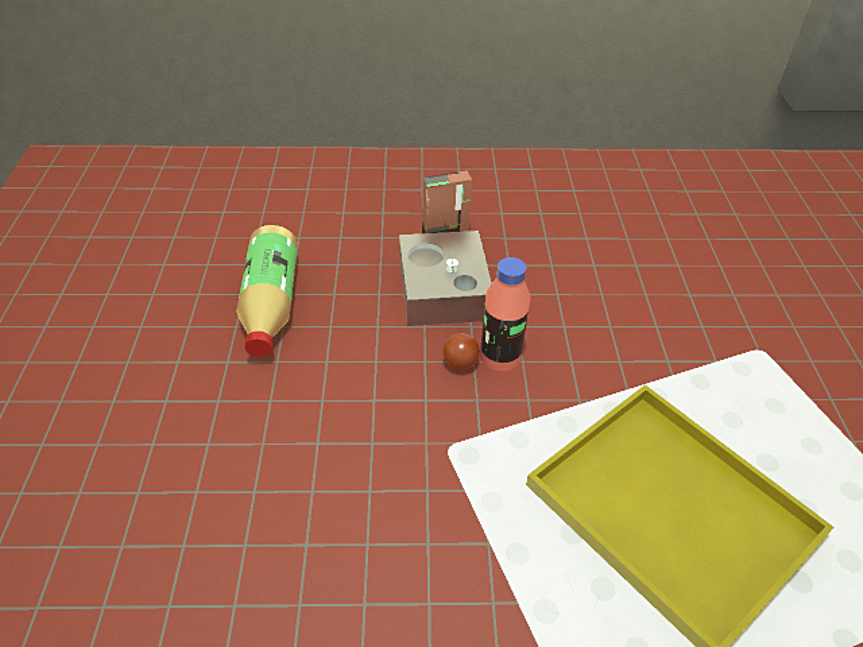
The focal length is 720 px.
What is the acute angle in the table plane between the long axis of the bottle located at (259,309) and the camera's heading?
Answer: approx. 4 deg
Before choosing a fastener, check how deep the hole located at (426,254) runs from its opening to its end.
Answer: approx. 0.8 cm
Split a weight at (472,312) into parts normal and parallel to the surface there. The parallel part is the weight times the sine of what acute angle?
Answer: approx. 90 deg
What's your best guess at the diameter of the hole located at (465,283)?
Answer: approx. 2.9 cm
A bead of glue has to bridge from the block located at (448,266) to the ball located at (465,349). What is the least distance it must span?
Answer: approx. 4.6 cm
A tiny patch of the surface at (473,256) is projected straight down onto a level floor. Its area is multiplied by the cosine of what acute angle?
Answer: approx. 0 deg
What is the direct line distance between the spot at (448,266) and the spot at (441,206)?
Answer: approx. 10.8 cm
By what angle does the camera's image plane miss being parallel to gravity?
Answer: approx. 46 deg
